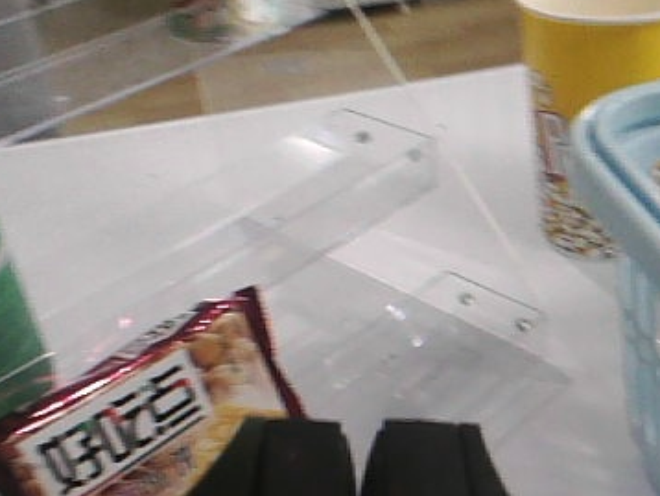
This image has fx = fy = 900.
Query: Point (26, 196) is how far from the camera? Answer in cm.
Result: Approximately 82.6 centimeters.
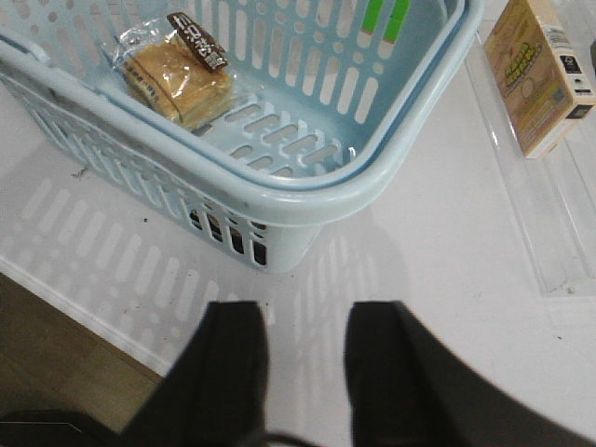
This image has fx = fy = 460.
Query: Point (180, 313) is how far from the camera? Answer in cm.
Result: Approximately 35.6 centimeters.
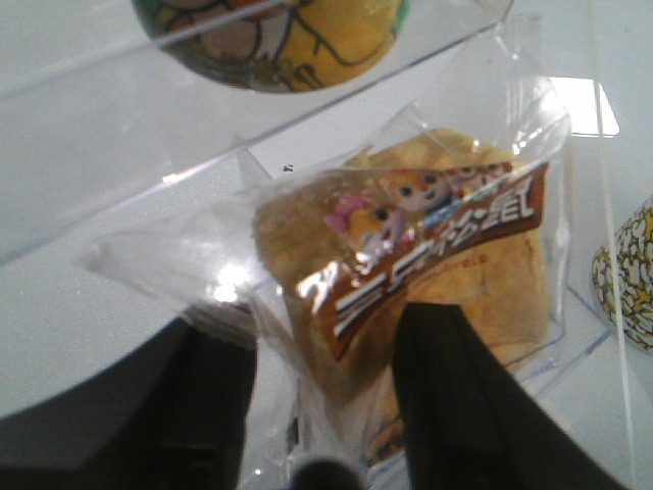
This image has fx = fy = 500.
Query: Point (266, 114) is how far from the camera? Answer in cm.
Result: Approximately 36.6 centimeters.
